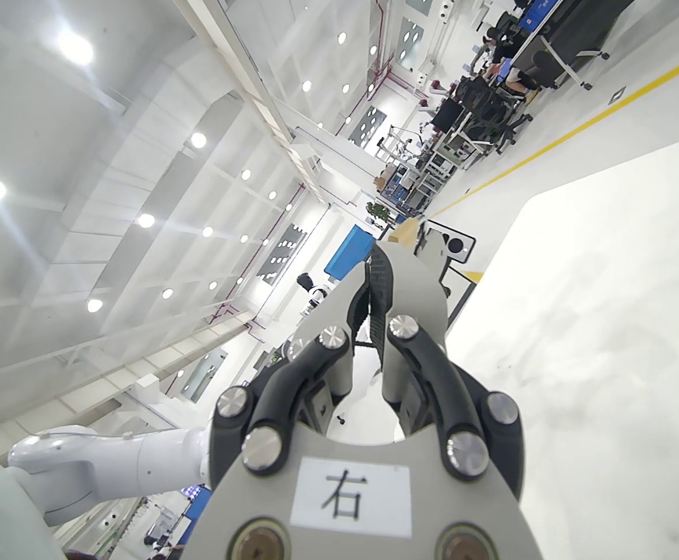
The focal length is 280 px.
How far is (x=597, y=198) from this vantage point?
0.369 metres

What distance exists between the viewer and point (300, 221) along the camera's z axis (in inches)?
251.17

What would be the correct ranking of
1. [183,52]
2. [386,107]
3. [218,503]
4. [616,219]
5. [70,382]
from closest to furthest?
[218,503] → [616,219] → [183,52] → [70,382] → [386,107]

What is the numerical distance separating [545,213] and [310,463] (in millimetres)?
590

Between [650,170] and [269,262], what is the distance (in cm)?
644.9

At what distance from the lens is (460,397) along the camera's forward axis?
0.069m

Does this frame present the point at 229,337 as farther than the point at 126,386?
Yes

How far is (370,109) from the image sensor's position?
565.7 cm

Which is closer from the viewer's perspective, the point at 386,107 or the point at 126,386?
the point at 126,386

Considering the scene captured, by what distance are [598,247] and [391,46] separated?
683.3 cm

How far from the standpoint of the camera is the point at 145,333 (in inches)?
189.73

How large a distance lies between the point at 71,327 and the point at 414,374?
16.153 feet

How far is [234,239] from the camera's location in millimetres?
5753

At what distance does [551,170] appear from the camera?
6.665 ft

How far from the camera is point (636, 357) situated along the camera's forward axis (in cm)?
22.1

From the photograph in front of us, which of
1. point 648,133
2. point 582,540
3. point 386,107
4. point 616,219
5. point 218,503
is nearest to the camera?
point 218,503

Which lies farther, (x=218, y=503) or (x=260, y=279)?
(x=260, y=279)

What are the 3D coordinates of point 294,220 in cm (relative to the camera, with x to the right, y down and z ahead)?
(-98.7, -140.5, 638.9)

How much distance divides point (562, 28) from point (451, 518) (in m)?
3.386

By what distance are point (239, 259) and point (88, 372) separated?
324.1cm

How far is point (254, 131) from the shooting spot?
14.040 ft

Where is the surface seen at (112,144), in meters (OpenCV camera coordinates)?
(-2.270, -1.355, 2.656)

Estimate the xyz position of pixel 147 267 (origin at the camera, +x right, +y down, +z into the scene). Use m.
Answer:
(-2.824, -0.195, 4.132)
